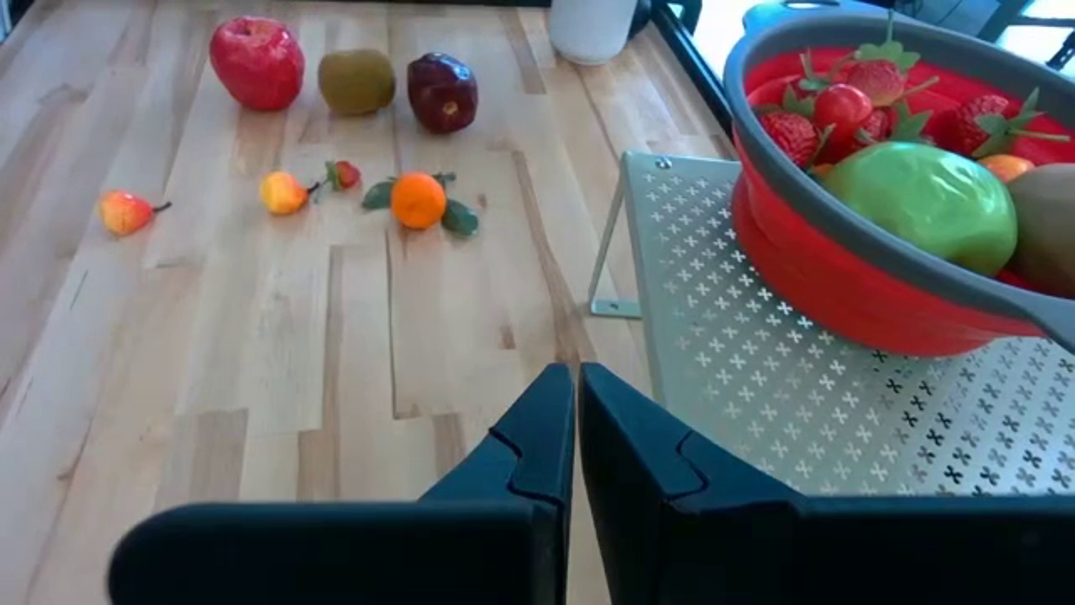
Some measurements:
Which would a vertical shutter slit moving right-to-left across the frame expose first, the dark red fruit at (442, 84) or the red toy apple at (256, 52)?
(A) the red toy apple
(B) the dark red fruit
B

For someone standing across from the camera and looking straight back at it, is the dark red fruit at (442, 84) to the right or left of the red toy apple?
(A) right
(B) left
B

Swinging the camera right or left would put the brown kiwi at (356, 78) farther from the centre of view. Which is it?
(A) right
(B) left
A

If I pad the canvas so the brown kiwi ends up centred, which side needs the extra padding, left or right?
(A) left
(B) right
A

